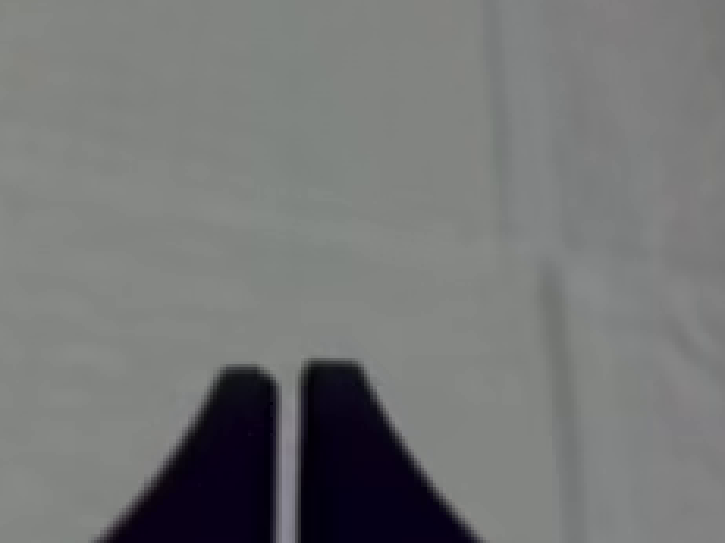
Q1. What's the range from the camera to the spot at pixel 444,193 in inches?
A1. 14.4 inches

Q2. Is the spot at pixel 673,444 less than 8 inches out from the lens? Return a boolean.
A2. false

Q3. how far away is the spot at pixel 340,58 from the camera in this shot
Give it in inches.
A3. 15.4 inches

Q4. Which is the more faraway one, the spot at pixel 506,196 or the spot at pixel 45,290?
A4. the spot at pixel 506,196

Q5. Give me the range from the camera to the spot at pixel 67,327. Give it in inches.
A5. 12.0 inches

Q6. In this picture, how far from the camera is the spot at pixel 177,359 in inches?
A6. 12.1 inches

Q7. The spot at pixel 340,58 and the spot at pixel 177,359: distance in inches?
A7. 5.1 inches

